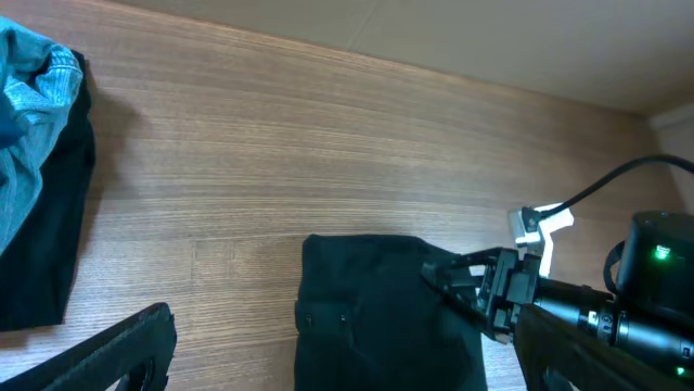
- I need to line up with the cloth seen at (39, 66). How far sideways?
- 0.240 m left
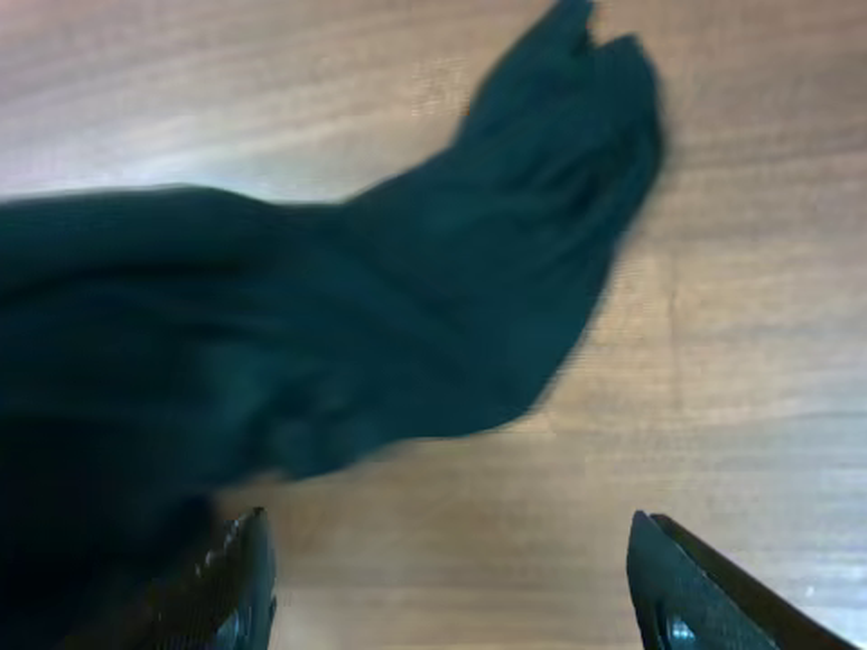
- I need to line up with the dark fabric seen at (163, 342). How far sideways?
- 0.189 m left
